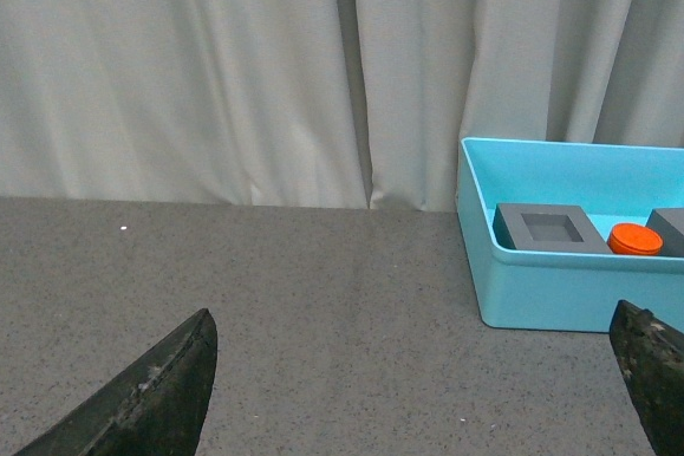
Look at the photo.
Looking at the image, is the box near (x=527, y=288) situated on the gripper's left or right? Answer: right
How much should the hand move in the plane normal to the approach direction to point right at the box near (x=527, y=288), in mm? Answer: 140mm to the right, 191mm down
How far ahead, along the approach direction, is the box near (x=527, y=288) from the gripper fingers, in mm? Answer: 268mm
